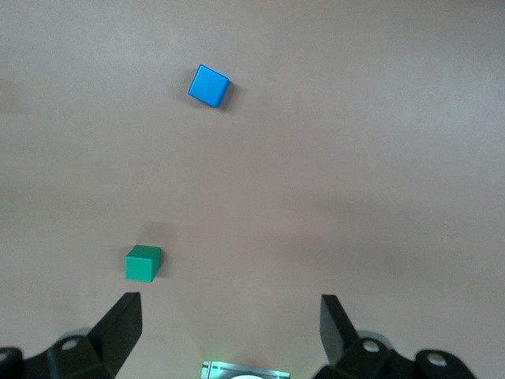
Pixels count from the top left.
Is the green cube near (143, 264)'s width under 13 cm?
yep
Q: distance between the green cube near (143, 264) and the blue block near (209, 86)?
I'd say 0.334 m.
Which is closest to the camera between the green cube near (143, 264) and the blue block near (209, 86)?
The blue block is closer to the camera.
